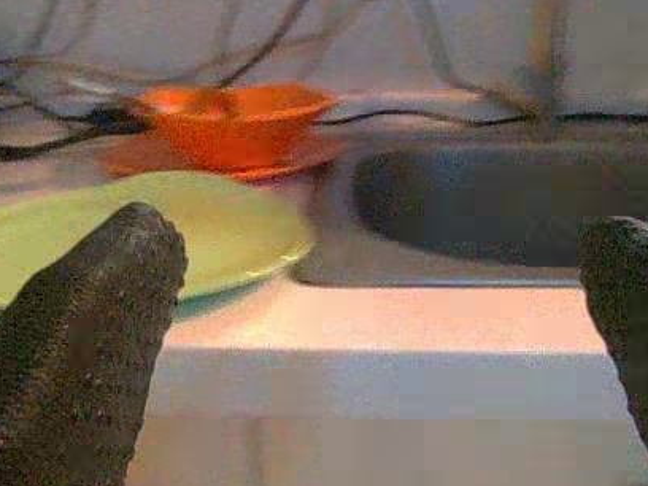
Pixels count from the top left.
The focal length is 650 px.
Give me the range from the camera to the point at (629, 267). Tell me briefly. I'd estimate 89 millimetres.
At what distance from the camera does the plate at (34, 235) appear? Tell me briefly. 408 millimetres.
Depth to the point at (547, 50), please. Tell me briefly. 711 millimetres.
